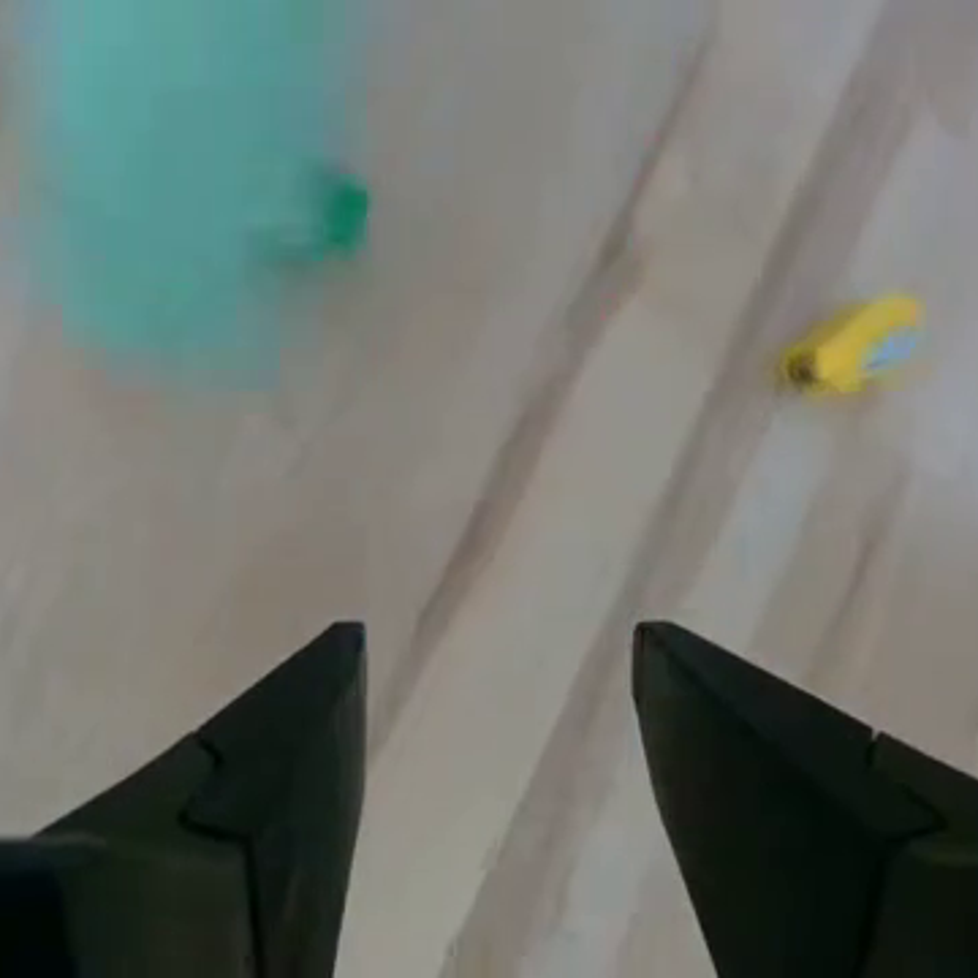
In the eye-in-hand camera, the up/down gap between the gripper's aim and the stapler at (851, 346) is 0.012 metres up.
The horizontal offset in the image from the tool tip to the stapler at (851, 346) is 0.111 metres right.
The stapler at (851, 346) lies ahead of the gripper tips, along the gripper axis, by 0.150 metres.
